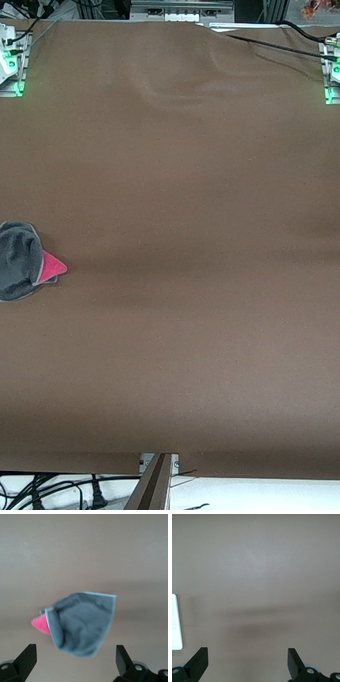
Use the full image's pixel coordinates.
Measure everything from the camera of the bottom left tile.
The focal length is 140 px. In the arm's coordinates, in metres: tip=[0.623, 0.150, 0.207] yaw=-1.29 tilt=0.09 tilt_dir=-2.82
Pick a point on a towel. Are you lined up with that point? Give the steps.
Towel: pixel (82, 624)
Spot straight below the gripper: (81, 605)
Offset right in the image ≈ 0.000 m
Offset up in the image ≈ -0.057 m
Image right, in the arm's axes = (cos(yaw), sin(yaw)) = (cos(-1.29), sin(-1.29)) = (0.277, -0.961)
Image up, in the arm's axes = (-sin(yaw), cos(yaw)) = (0.961, 0.277)
Move = offset right × image right + offset up × image up = 0.000 × (0.277, -0.961) + (-0.057) × (0.961, 0.277) = (-0.055, -0.016) m
Goal = tip + move = (0.623, 0.150) + (-0.055, -0.016) = (0.568, 0.134) m
Distance to move = √((-0.055)² + (-0.016)²) = 0.057 m
Lined up (within 0.02 m)? 0.057 ≥ 0.02, so no
